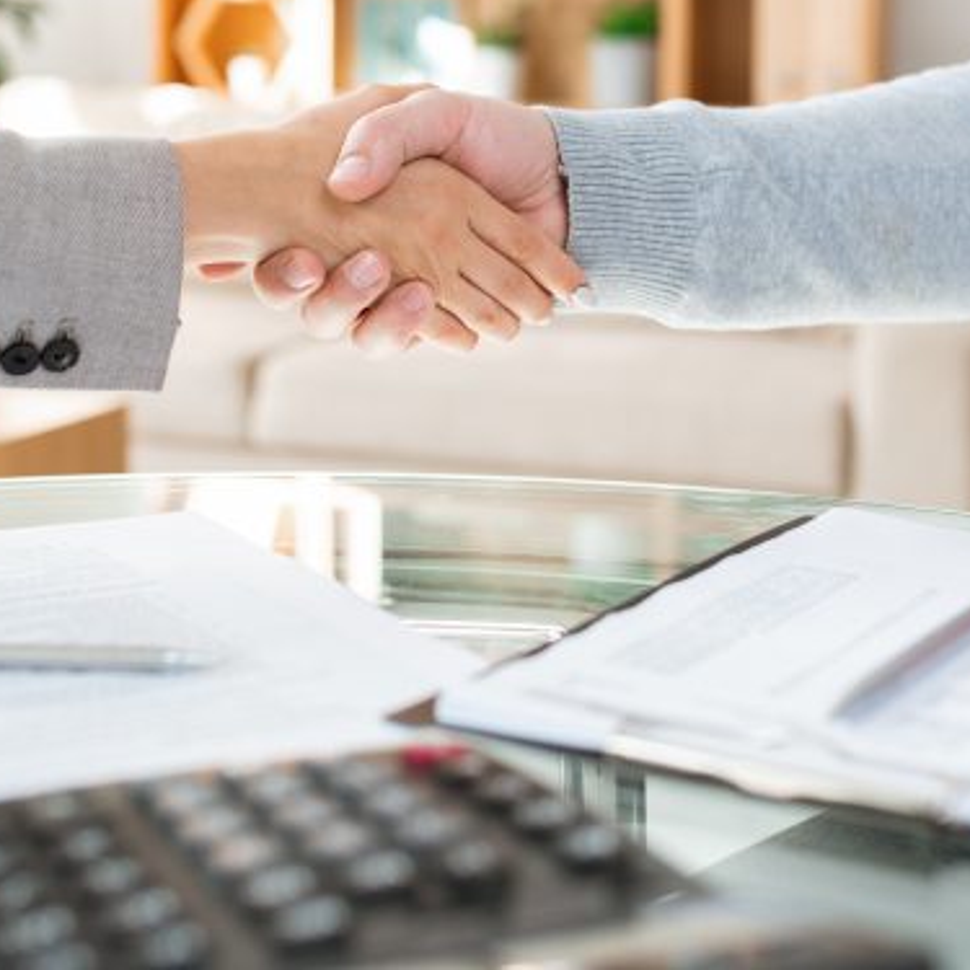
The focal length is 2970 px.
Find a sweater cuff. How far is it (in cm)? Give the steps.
Position in the image: (632, 205)
Endpoints: (619, 112), (647, 314)
Apparent size = √((647 − 619)² + (314 − 112)²) = 204 px
Actual size ≈ 9.3 cm
Depth = focal length × actual size / apparent size = 2970 × 9.3 / 204 = 135.4 cm
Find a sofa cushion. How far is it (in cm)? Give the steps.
Position in the image: (575, 407)
Endpoints: (254, 402), (844, 407)
Apparent size = √((844 − 254)² + (407 − 402)²) = 590 px
Actual size ≈ 56.0 cm
Depth = focal length × actual size / apparent size = 2970 × 56.0 / 590 = 281.9 cm
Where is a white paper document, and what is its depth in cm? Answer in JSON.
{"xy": [945, 720], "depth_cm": 88.4}
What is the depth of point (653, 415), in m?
2.758
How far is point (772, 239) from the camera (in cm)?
134.5
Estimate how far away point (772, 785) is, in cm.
85.4
